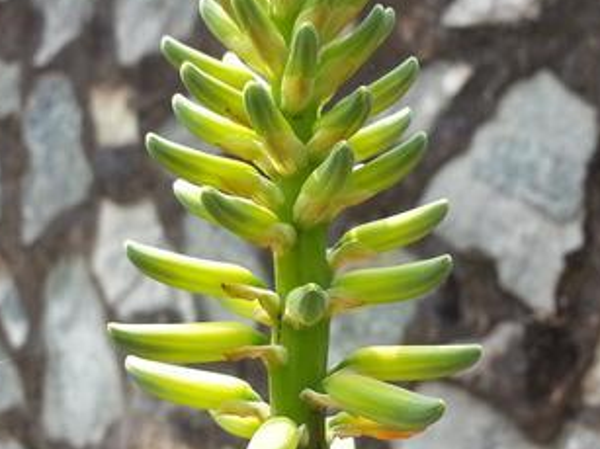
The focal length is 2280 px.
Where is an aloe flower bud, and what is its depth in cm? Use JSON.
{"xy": [186, 340], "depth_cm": 38.9}
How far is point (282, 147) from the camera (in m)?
0.372
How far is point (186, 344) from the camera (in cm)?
38.8
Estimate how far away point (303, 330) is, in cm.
36.4
